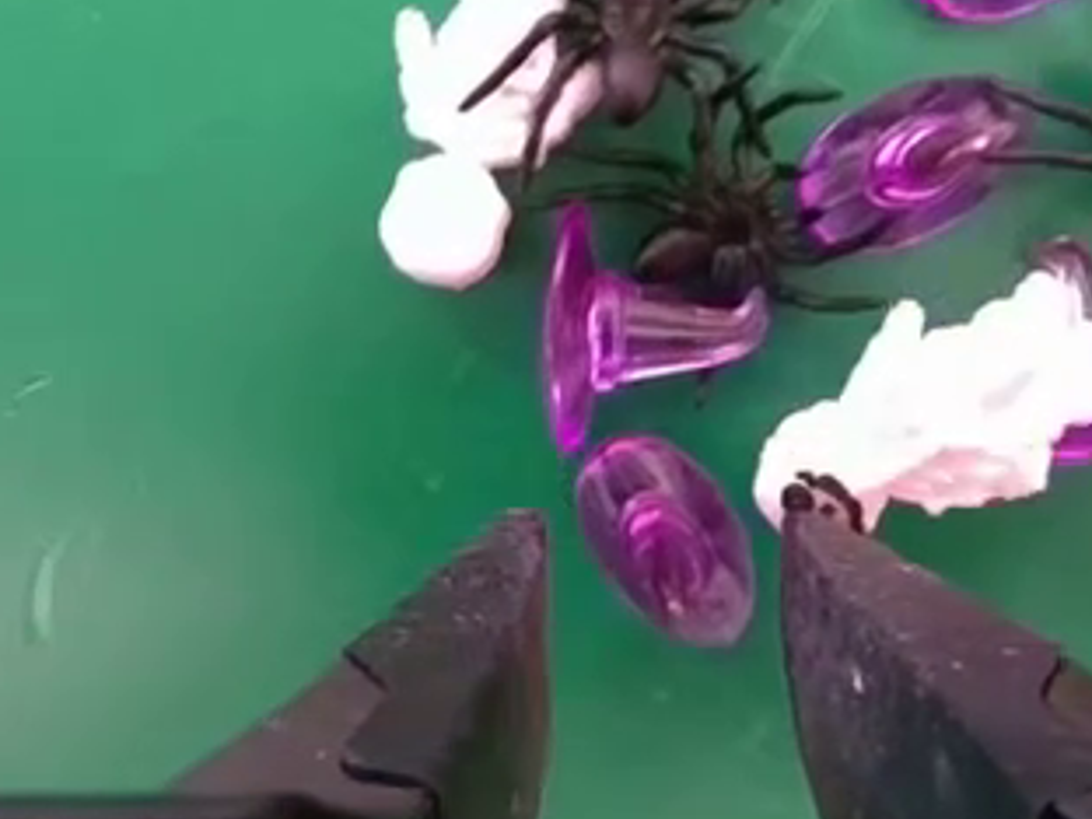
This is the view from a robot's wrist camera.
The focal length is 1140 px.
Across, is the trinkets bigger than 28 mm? no
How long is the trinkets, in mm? 25 mm
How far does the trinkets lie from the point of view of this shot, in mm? 111 mm
